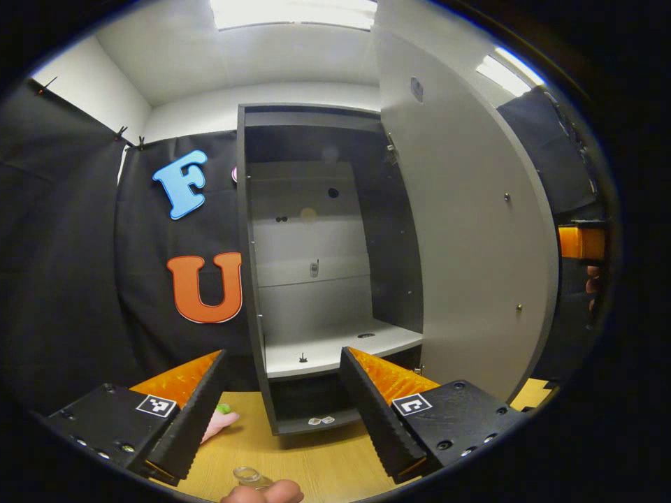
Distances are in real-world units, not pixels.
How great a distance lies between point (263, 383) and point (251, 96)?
204.0cm

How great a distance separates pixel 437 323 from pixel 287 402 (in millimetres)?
396

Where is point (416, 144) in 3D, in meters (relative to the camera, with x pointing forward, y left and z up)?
(0.383, -0.173, 0.238)

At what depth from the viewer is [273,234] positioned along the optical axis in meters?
0.583

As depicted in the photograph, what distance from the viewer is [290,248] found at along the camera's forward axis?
1.937ft

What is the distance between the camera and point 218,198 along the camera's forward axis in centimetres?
76.1

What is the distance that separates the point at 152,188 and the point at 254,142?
594 millimetres

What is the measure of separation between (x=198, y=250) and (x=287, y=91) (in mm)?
1696

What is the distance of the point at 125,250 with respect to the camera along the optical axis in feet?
1.849

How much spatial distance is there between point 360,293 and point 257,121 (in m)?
0.562

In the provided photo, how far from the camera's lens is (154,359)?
540mm

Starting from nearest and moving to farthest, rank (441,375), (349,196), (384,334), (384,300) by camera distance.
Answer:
(441,375) < (384,334) < (384,300) < (349,196)

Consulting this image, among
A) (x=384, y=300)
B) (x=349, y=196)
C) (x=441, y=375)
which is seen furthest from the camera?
(x=349, y=196)

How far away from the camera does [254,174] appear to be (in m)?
0.597

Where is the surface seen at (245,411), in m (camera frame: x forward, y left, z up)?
(0.507, 0.255, -0.600)

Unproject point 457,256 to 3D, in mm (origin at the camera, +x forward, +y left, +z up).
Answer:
(338, -208, -7)

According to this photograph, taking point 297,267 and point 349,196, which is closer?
point 297,267

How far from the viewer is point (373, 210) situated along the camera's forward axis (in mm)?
606

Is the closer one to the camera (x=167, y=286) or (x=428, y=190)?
(x=428, y=190)

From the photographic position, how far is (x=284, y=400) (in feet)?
1.386

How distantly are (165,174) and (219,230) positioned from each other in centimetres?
41.4

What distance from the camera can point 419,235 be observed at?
0.430 m

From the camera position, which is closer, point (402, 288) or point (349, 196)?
point (402, 288)
